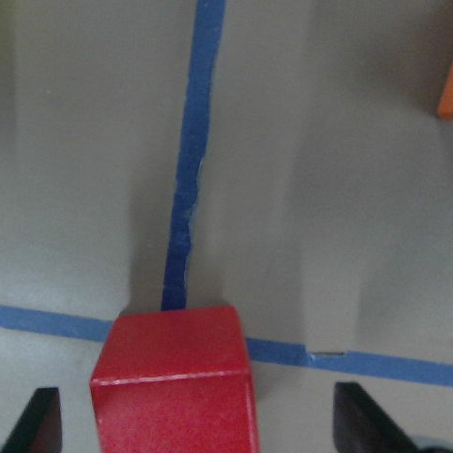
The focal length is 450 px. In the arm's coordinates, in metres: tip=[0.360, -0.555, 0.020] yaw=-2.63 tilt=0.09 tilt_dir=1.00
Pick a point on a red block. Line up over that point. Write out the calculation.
Red block: at (172, 384)
Spot straight below the gripper: (193, 394)
Offset right in the picture ≈ -0.006 m
Offset up in the picture ≈ 0.016 m
Picture right, in the arm's axes = (cos(yaw), sin(yaw)) = (cos(-2.63), sin(-2.63)) = (-0.872, -0.490)
Picture up, in the arm's axes = (-sin(yaw), cos(yaw)) = (0.490, -0.872)
Move = offset right × picture right + offset up × picture up = -0.006 × (-0.872, -0.490) + 0.016 × (0.490, -0.872) = (0.013, -0.011) m
New position = tip + move = (0.360, -0.555) + (0.013, -0.011) = (0.373, -0.566) m
Length of the move = √(0.013² + (-0.011)²) = 0.017 m
Lined up already (within 0.02 m)? 0.017 < 0.02, so yes
